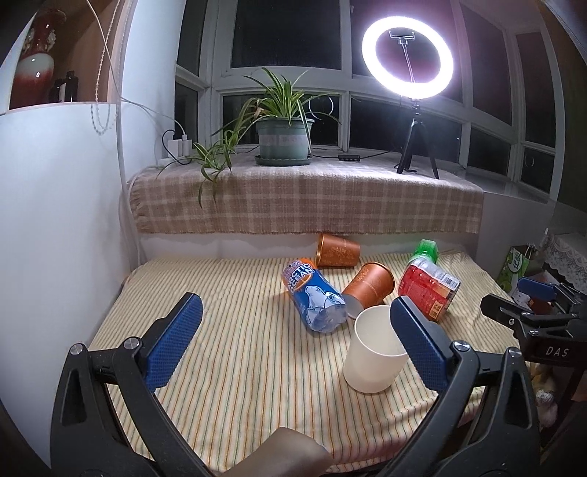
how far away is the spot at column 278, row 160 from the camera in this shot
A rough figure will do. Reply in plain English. Its depth is about 509 millimetres.
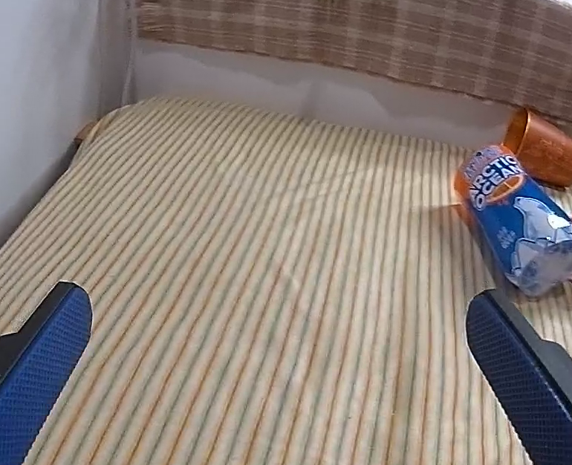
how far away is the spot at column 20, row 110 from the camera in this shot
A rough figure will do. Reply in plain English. Its depth is about 362 millimetres.
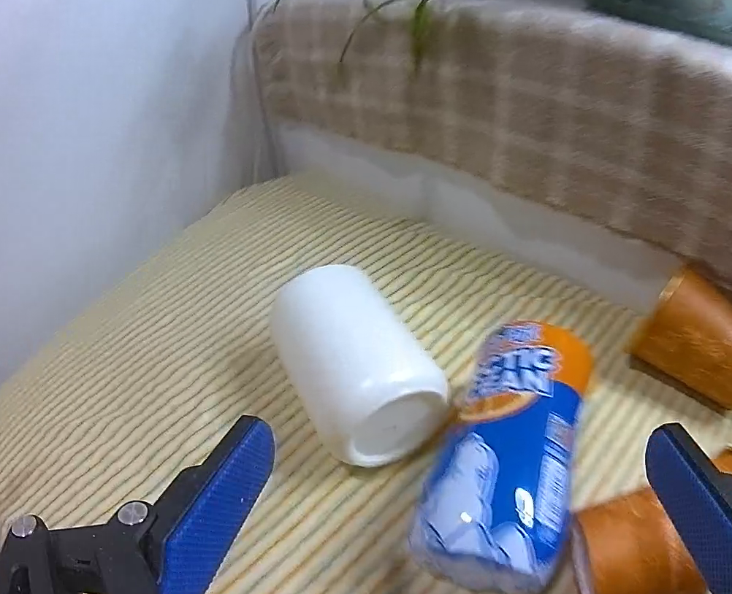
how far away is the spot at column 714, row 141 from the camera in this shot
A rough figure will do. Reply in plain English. Its depth is about 186 millimetres.
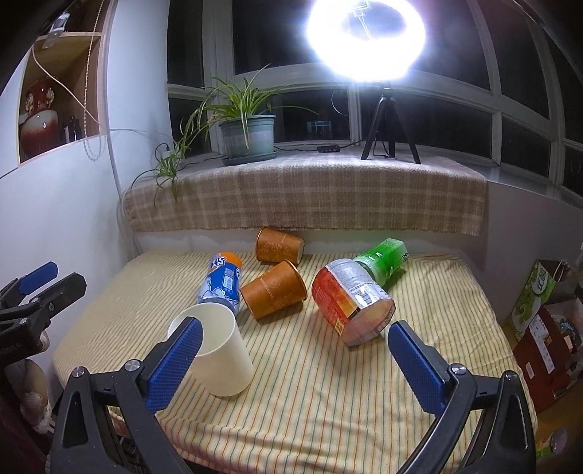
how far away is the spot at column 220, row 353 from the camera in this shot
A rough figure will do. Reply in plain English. Its depth is about 187 millimetres.
